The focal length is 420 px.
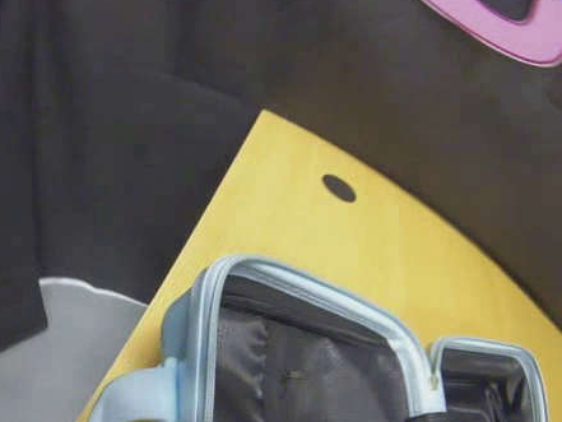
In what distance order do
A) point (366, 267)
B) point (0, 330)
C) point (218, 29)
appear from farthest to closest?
point (0, 330) → point (218, 29) → point (366, 267)

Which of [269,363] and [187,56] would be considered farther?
[187,56]

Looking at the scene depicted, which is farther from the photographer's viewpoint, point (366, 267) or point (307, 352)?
point (366, 267)

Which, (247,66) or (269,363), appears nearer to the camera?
(269,363)

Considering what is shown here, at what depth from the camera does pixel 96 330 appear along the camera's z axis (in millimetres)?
920

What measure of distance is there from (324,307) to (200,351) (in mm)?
128

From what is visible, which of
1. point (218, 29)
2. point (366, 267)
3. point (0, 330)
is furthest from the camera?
point (0, 330)

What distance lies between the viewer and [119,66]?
589 millimetres

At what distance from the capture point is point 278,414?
0.228 m

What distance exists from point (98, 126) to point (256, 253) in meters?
0.447

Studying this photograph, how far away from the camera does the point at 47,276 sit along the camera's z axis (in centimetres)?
94.5

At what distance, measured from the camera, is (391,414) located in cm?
27.6

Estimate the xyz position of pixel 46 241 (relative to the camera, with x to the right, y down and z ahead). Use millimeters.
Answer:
(-557, 70, 859)

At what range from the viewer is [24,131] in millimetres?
566

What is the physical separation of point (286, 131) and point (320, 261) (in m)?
0.279

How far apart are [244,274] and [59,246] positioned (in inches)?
33.27

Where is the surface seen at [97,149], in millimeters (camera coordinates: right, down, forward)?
(-325, -139, 699)

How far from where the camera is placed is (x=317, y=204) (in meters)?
0.519

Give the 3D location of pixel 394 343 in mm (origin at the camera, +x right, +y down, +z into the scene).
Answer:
(101, 111, 315)

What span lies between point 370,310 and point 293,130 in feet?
1.357

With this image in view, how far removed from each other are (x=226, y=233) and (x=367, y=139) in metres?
0.365

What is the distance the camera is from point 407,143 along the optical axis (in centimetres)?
64.1

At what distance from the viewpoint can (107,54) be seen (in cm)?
57.1
